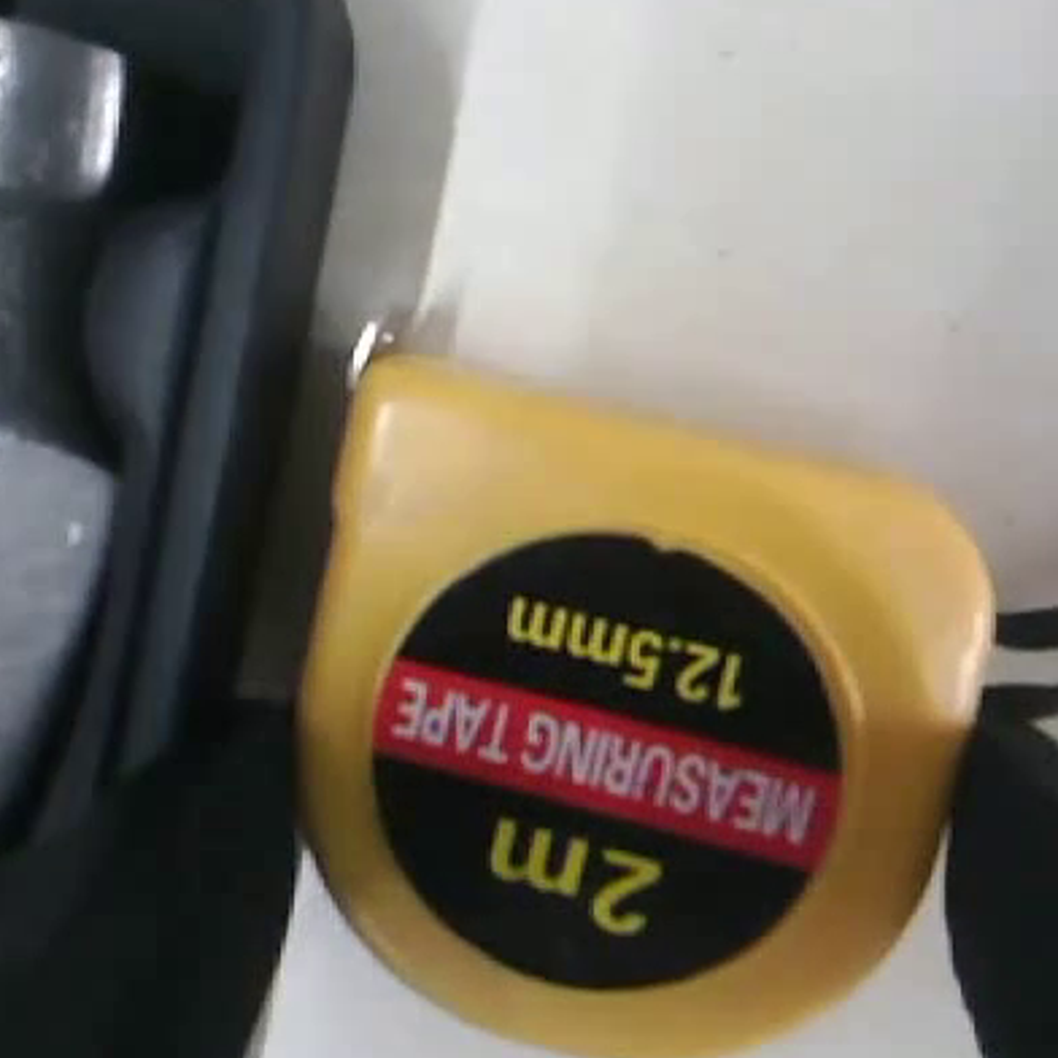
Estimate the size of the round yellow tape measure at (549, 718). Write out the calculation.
Physical size ≈ 5.5 cm
Endpoints: (307, 656), (942, 820)
Size in pixels = √((942 - 307)² + (820 - 656)²) = 656 px
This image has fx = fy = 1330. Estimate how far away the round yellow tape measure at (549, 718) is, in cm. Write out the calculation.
Distance = focal length × physical size / size in pixels = 1330 × 5.5 / 656 = 11.2 cm
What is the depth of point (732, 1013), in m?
0.111
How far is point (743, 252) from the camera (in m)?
0.127
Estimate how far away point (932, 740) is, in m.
0.109
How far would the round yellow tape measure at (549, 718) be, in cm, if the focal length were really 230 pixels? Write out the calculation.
Distance = focal length × physical size / size in pixels = 230 × 5.5 / 656 = 1.9 cm
